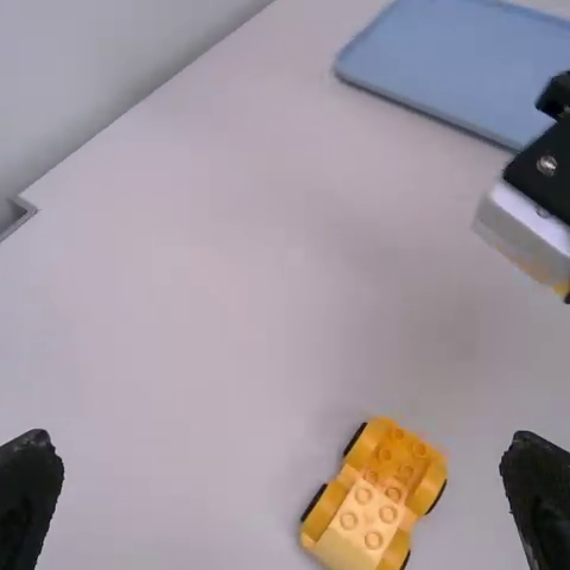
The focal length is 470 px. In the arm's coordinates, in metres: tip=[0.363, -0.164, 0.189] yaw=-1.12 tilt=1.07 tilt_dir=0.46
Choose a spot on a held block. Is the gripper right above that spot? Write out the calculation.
Held block: pixel (539, 242)
Where the gripper would land: (286, 560)
Gap right in the picture ≈ 0.091 m
Gap up in the picture ≈ 0.077 m
Picture right, in the arm's axes = (cos(yaw), sin(yaw)) = (cos(-1.12), sin(-1.12)) = (0.436, -0.900)
Picture up, in the arm's axes = (-sin(yaw), cos(yaw)) = (0.900, 0.436)
Move = gap right × picture right + gap up × picture up = 0.091 × (0.436, -0.900) + 0.077 × (0.900, 0.436) = (0.109, -0.048) m
New position = tip + move = (0.363, -0.164) + (0.109, -0.048) = (0.472, -0.212) m
Distance to move = √(0.109² + (-0.048)²) = 0.119 m
Lined up (within 0.02 m)? 0.119 ≥ 0.02, so no
